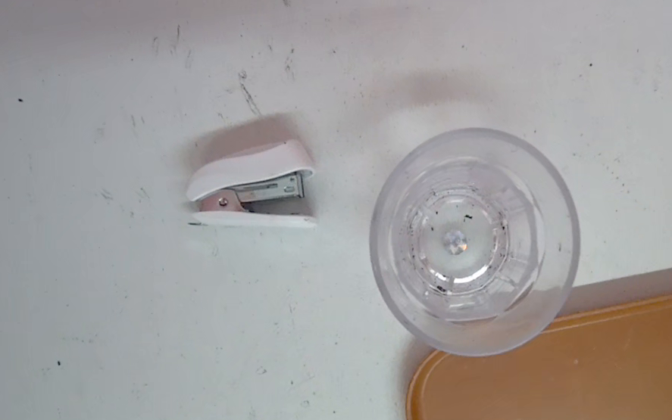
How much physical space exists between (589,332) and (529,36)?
161mm

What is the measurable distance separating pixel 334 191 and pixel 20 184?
15.5 cm

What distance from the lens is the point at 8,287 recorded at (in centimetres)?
31.1

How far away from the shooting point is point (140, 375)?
30.0 cm

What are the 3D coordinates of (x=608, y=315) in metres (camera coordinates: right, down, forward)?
(0.155, 0.056, 0.259)

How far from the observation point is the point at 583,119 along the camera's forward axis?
0.270 m

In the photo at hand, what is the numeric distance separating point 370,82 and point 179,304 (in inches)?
5.90

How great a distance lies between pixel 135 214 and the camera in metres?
0.303

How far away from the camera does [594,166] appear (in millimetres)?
268

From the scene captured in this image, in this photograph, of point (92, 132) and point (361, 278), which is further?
point (92, 132)

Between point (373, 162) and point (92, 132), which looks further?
point (92, 132)

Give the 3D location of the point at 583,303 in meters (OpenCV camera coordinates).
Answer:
(0.142, 0.050, 0.266)

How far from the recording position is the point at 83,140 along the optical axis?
1.011 ft

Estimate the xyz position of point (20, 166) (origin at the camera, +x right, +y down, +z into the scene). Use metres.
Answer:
(-0.151, -0.018, 0.312)

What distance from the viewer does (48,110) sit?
0.311 metres

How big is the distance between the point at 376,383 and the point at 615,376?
13.8 cm

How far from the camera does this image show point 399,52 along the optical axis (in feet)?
0.941

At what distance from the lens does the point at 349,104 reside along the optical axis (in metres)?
0.289

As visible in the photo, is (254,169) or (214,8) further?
(214,8)

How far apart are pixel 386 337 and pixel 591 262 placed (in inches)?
4.87

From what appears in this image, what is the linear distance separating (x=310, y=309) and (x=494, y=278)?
0.102 metres
